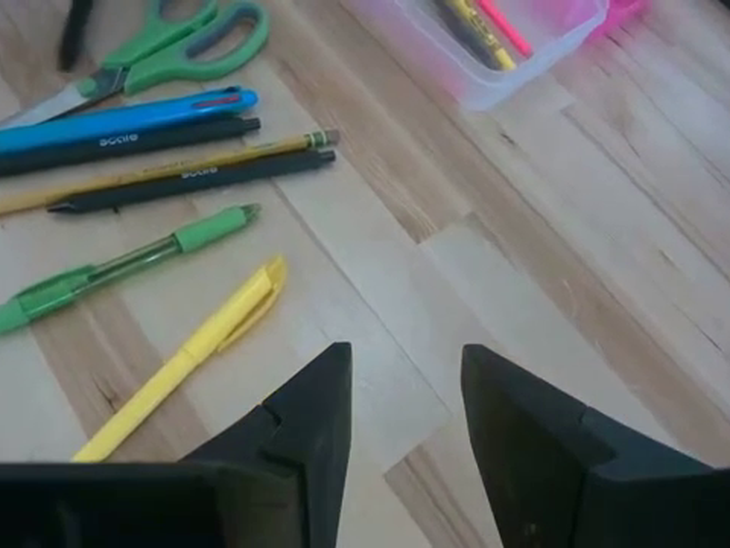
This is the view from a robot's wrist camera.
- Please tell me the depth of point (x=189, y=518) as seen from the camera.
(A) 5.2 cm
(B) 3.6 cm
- B
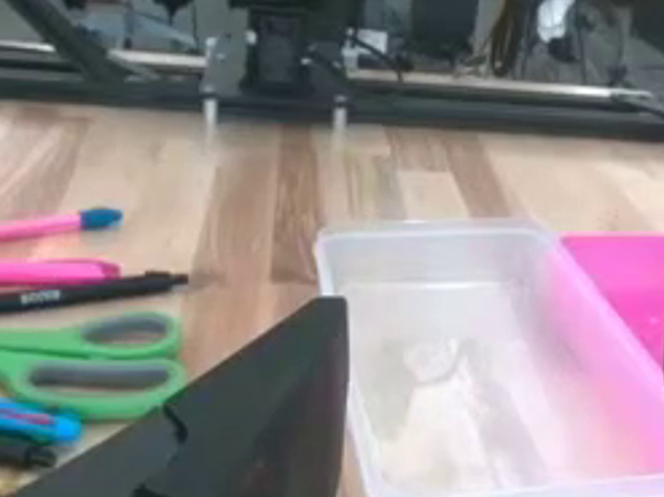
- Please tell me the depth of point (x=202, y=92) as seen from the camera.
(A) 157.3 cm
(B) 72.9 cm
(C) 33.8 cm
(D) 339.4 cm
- B
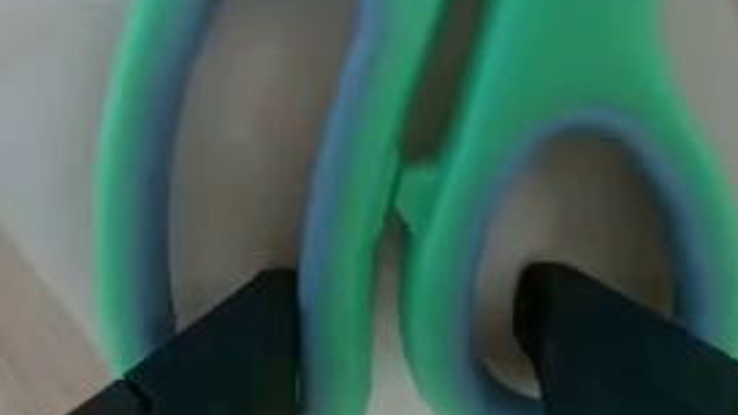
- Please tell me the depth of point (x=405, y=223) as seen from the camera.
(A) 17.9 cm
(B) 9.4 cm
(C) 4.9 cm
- B
